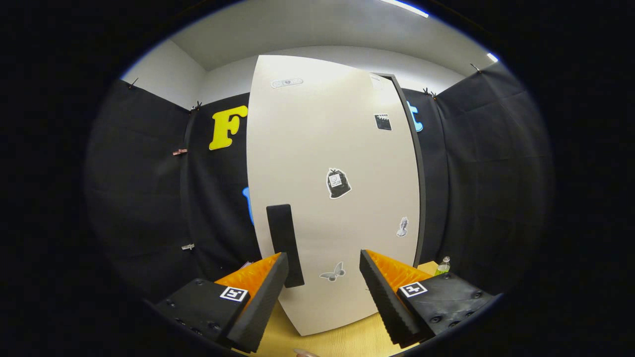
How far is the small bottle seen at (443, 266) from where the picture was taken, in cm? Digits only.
40.5
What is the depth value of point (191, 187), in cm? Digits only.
73.6
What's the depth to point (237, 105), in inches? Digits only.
30.8
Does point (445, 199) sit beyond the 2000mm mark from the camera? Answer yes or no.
No.
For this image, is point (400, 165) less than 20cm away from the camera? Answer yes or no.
No.
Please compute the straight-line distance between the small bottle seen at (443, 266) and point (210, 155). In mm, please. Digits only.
1286
